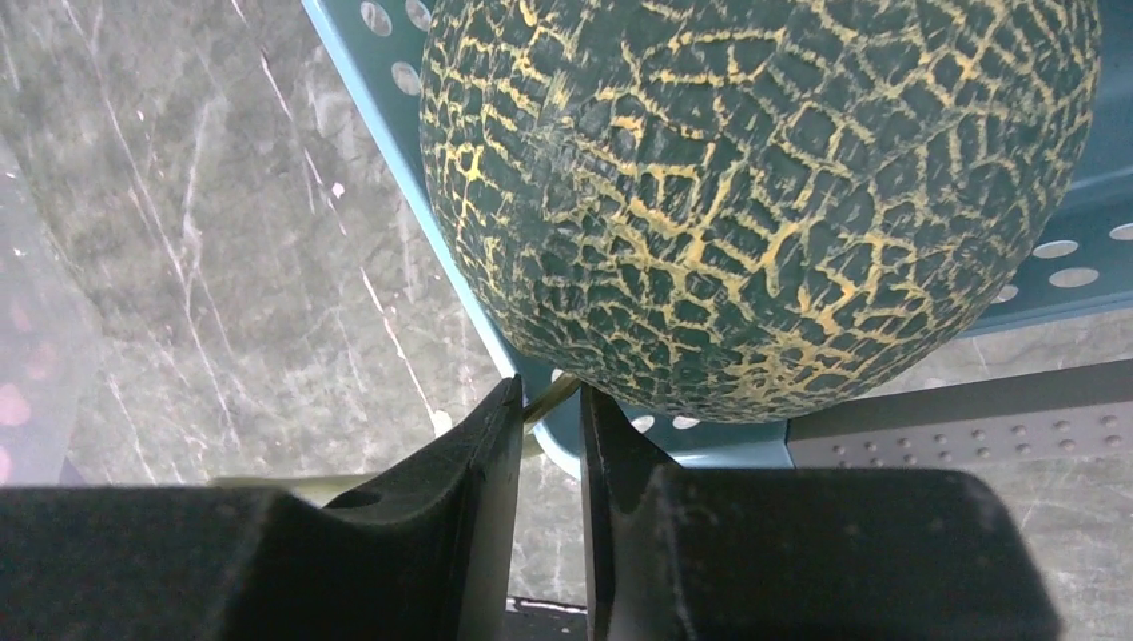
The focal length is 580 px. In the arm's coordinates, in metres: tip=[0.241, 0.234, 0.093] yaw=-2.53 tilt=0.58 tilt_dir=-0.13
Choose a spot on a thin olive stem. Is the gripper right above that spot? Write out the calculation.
Thin olive stem: at (551, 398)
Spot straight below the gripper: (554, 390)
Error right in the picture ≈ 0.002 m
Error up in the picture ≈ 0.003 m
Picture right, in the arm's axes = (cos(yaw), sin(yaw)) = (cos(-2.53), sin(-2.53)) = (-0.819, -0.574)
Picture up, in the arm's axes = (-sin(yaw), cos(yaw)) = (0.574, -0.819)
Move = error right × picture right + error up × picture up = 0.002 × (-0.819, -0.574) + 0.003 × (0.574, -0.819) = (0.000, -0.004) m
Goal = tip + move = (0.241, 0.234) + (0.000, -0.004) = (0.241, 0.230) m
Length of the move = √(0.000² + (-0.004)²) = 0.004 m
Lined up (within 0.02 m)? 0.004 < 0.02, so yes
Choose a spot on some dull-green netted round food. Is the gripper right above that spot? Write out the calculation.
Dull-green netted round food: at (762, 200)
Spot straight below the gripper: (554, 390)
Error right in the picture ≈ 0.049 m
Error up in the picture ≈ 0.067 m
Picture right, in the arm's axes = (cos(yaw), sin(yaw)) = (cos(-2.53), sin(-2.53)) = (-0.819, -0.574)
Picture up, in the arm's axes = (-sin(yaw), cos(yaw)) = (0.574, -0.819)
Move = error right × picture right + error up × picture up = 0.049 × (-0.819, -0.574) + 0.067 × (0.574, -0.819) = (-0.002, -0.083) m
Goal = tip + move = (0.241, 0.234) + (-0.002, -0.083) = (0.239, 0.151) m
Length of the move = √((-0.002)² + (-0.083)²) = 0.083 m
Lined up (within 0.02 m)? 0.083 ≥ 0.02, so no
